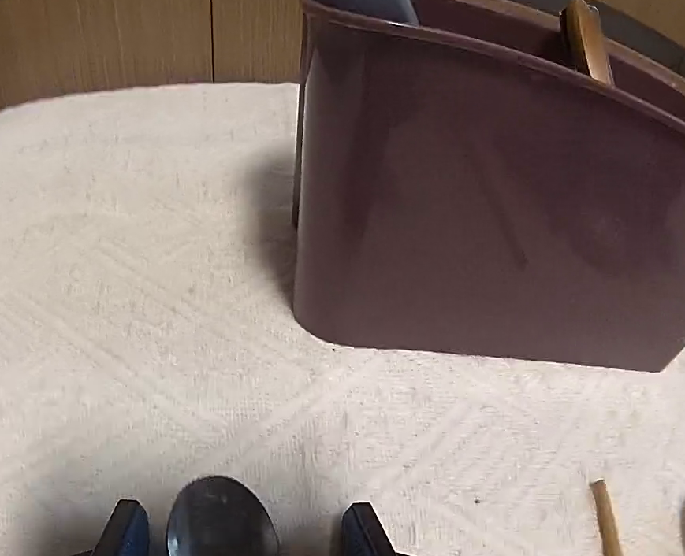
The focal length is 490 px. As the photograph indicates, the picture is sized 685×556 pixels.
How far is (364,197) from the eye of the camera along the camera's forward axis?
12.2 cm

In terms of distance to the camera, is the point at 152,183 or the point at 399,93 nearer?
the point at 399,93

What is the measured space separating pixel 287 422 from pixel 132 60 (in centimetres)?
29.1

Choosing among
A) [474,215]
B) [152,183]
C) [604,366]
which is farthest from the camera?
[152,183]

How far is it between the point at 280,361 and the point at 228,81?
25.4 centimetres

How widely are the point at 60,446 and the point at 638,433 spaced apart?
206 mm

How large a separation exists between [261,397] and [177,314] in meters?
0.044

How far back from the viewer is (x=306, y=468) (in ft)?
0.419

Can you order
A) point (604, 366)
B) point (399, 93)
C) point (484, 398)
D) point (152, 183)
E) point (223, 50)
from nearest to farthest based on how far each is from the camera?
1. point (399, 93)
2. point (484, 398)
3. point (604, 366)
4. point (152, 183)
5. point (223, 50)

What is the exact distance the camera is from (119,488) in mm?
112

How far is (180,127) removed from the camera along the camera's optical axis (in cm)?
26.4

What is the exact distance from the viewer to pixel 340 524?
117 millimetres

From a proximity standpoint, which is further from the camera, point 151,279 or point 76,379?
point 151,279

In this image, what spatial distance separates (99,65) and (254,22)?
0.113m

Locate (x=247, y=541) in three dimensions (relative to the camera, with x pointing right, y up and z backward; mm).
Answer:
(-21, -62, -101)

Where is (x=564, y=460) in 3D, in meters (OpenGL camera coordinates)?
(0.078, -0.056, -0.145)

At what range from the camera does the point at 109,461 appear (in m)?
0.117

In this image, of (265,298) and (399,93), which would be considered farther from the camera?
(265,298)

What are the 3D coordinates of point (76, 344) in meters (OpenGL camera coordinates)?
(-0.088, -0.020, -0.144)

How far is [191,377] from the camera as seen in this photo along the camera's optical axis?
142 millimetres

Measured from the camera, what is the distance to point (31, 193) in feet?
0.660

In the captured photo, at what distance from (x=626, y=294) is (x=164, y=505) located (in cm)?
16.2

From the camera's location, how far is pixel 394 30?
0.092m
